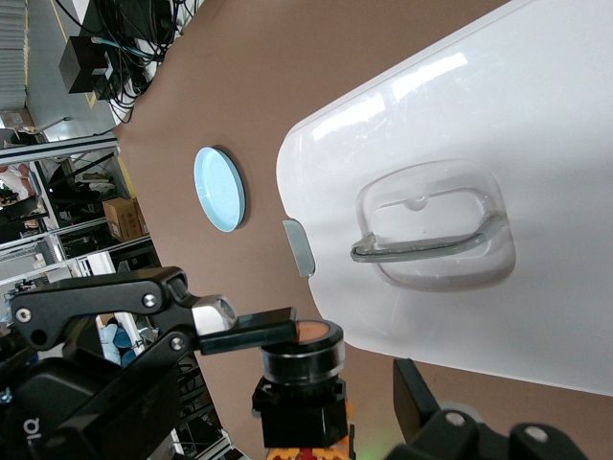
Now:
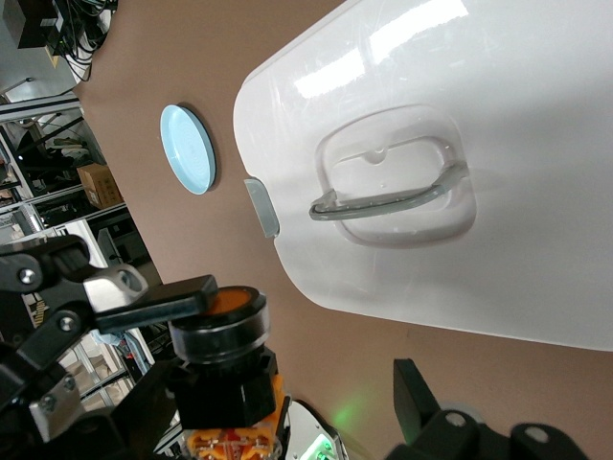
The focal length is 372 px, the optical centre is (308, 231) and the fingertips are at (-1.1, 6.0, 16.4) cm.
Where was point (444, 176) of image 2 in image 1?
[485, 225]
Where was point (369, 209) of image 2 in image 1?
[411, 253]
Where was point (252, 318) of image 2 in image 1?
[331, 349]
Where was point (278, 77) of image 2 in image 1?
[324, 128]
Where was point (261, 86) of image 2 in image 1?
[306, 136]
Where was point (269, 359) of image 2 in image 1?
[342, 387]
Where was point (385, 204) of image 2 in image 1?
[428, 249]
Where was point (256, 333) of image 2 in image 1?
[333, 363]
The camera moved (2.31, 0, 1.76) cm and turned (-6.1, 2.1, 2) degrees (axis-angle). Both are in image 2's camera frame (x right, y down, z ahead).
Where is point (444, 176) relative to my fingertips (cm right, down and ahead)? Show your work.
Same point in image 1: (485, 225)
Lens distortion: small
With the camera's turn undone = (485, 225) rotated by (6.1, -2.1, -2) degrees = (469, 180)
Parallax in x = 469 - 444 = 25 px
Pixels from centre = 469 - 308 = 161 px
Depth = (focal length * move right - pixels from centre * move ahead) / parallax = (372 * 2.31 - 161 * 1.76) / 25 = (859.32 - 283.36) / 25 = 575.96 / 25 = 23.0 cm
Right of the camera = (x - centre x) * depth / focal length = (444 - 308) * 23.0 / 372 = 8.4 cm
Down from the camera = (y - centre y) * depth / focal length = (176 - 231) * 23.0 / 372 = -3.4 cm
Offset = (right, down, depth) - fingertips = (8.4, -3.4, 23.0) - (-1.1, 6.0, 16.4) = (9.5, -9.4, 6.6) cm
Between the fingers? no
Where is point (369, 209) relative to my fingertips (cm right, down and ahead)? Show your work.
Same point in image 1: (411, 253)
Lens distortion: small
With the camera's turn undone = (411, 253) rotated by (6.1, -2.1, -2) degrees = (396, 210)
Parallax in x = 396 - 369 = 27 px
Pixels from centre = 396 - 308 = 88 px
Depth = (focal length * move right - pixels from centre * move ahead) / parallax = (372 * 2.31 - 88 * 1.76) / 27 = (859.32 - 154.88) / 27 = 704.44 / 27 = 26.1 cm
Right of the camera = (x - centre x) * depth / focal length = (369 - 308) * 26.1 / 372 = 4.3 cm
Down from the camera = (y - centre y) * depth / focal length = (209 - 231) * 26.1 / 372 = -1.5 cm
Offset = (right, down, depth) - fingertips = (4.3, -1.5, 26.1) - (-1.1, 6.0, 16.4) = (5.4, -7.5, 9.7) cm
Between the fingers? no
